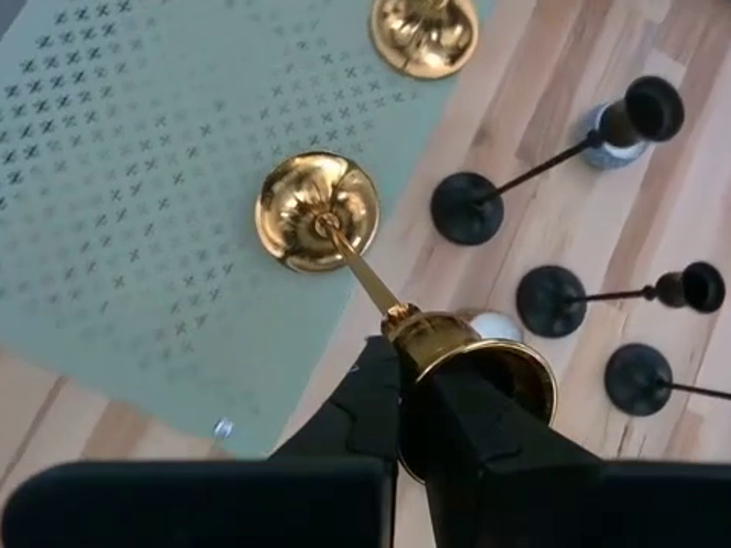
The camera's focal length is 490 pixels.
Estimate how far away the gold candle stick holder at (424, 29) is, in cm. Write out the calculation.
True size: about 6.3 cm
Opposite edges: (373, 39), (477, 39)
Apparent size = 477 - 373 = 104 px
Distance = focal length * true size / apparent size = 490 * 6.3 / 104 = 29.7 cm
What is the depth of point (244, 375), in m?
0.27
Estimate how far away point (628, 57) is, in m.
0.50
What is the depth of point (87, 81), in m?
0.27
